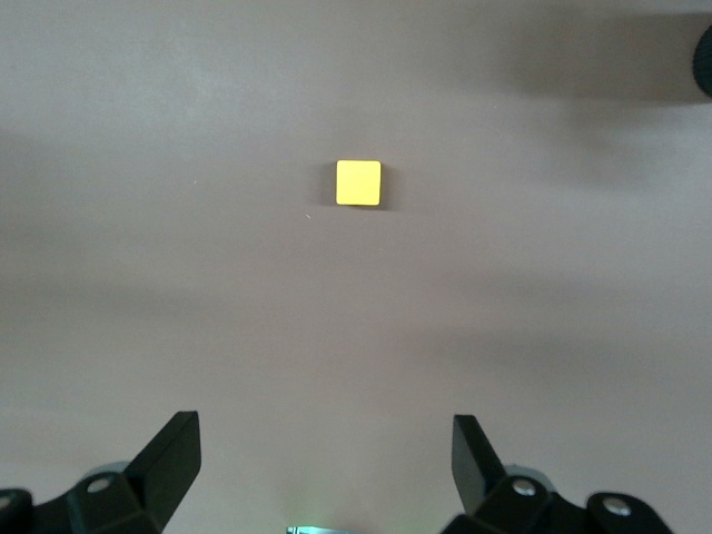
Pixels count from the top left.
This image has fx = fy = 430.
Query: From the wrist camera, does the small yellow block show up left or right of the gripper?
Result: right
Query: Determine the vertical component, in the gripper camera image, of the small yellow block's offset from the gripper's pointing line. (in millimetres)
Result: up 125 mm
